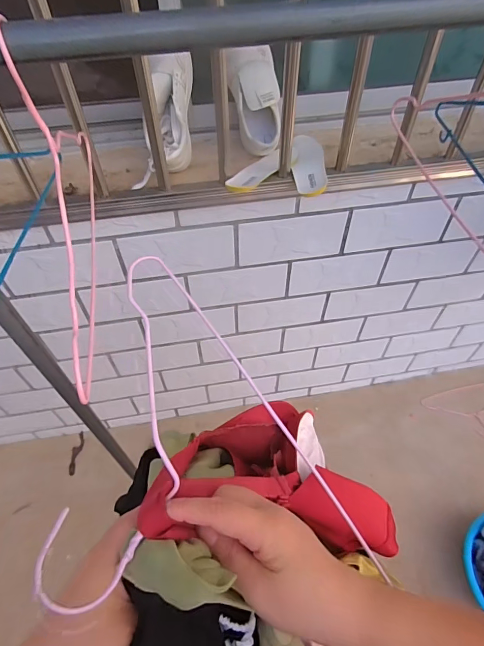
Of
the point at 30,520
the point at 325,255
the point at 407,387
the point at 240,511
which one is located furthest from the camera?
the point at 407,387

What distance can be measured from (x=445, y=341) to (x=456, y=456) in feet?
1.337

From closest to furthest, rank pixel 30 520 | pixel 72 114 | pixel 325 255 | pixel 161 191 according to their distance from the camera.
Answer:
1. pixel 72 114
2. pixel 161 191
3. pixel 325 255
4. pixel 30 520

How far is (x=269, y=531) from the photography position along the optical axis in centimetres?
25.1

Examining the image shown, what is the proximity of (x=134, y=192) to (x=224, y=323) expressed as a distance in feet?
1.522

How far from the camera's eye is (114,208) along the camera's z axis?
2.610 feet

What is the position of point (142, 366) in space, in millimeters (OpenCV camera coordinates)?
(-319, 141, 1228)

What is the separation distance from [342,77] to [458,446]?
48.68 inches

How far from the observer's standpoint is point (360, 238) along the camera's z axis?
96.6cm

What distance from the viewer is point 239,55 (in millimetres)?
733

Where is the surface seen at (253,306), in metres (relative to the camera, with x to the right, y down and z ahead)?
(0.034, -0.046, 1.097)

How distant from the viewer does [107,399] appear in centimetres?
136.6

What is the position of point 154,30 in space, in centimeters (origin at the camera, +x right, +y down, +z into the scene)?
(-6.0, -20.2, 26.4)

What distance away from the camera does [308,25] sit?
0.275m

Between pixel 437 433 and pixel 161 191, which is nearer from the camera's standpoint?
pixel 161 191

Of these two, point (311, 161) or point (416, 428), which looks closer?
point (311, 161)

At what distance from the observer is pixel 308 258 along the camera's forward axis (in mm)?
992

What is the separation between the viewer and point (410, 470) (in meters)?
1.401

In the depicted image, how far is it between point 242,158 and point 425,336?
94.3cm

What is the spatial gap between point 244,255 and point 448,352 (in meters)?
1.022

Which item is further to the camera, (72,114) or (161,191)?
(161,191)

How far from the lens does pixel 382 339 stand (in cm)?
135.9

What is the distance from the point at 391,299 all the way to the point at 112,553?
1.099m
